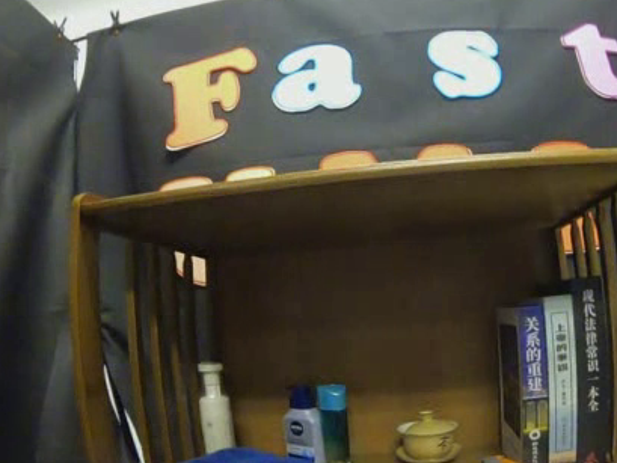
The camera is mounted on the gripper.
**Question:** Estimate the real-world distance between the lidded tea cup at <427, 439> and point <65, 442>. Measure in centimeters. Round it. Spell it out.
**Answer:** ninety-five centimetres

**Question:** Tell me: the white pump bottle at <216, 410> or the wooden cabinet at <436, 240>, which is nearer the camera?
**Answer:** the white pump bottle

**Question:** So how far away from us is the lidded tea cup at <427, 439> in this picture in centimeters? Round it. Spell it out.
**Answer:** sixty-one centimetres

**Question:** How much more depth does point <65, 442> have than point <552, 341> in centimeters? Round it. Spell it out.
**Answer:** fifty-four centimetres

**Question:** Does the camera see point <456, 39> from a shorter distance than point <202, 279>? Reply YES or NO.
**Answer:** NO

